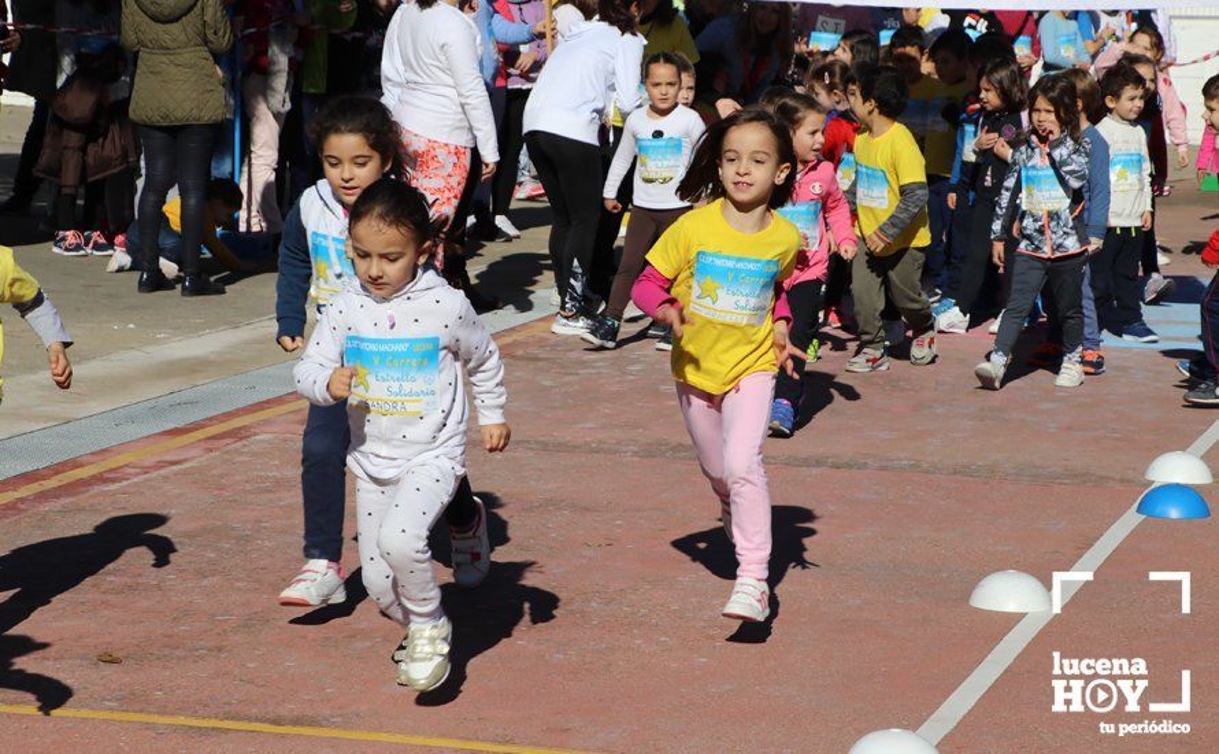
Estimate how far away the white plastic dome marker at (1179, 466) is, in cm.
833.6
